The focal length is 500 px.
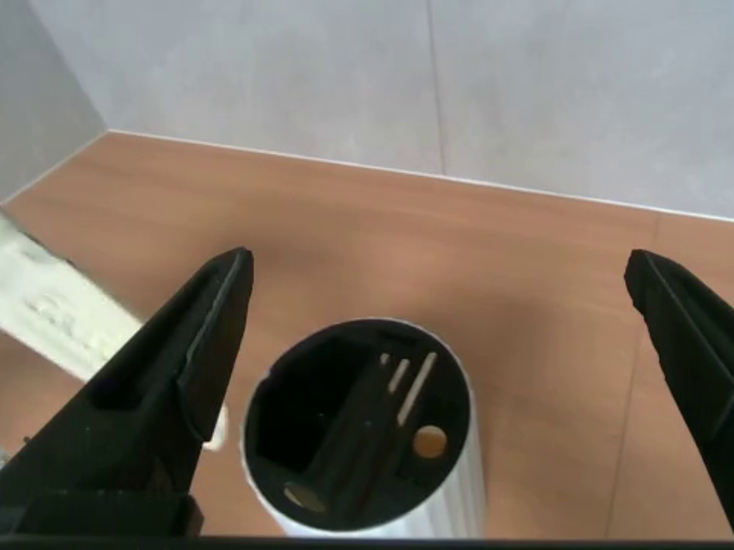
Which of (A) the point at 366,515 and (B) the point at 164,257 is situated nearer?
(A) the point at 366,515

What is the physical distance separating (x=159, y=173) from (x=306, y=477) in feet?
2.842

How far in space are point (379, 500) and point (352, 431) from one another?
47 millimetres

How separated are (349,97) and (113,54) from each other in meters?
0.504

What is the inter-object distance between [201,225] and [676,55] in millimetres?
734

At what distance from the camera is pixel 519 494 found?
44.8 cm

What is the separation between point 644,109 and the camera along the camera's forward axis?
561 mm

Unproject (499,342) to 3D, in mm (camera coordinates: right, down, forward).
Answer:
(155, 79, 572)

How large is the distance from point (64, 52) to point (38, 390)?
694 mm

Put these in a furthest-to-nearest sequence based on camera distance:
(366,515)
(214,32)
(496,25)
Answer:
(214,32), (496,25), (366,515)

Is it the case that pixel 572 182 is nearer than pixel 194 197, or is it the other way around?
pixel 572 182

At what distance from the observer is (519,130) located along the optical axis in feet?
2.185

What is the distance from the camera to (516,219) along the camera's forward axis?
2.355 feet

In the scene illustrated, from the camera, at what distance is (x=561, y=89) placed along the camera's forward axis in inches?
23.40

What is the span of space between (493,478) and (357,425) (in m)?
0.217

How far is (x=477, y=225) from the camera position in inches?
28.79

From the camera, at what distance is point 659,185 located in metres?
0.619

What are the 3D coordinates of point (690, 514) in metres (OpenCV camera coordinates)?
(0.278, 0.206, 0.406)

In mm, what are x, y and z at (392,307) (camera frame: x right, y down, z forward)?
(34, 42, 647)

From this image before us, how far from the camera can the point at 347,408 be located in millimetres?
323

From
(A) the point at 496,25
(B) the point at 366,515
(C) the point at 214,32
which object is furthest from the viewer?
(C) the point at 214,32

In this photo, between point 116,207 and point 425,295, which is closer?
point 425,295

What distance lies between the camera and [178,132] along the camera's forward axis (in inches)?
41.18
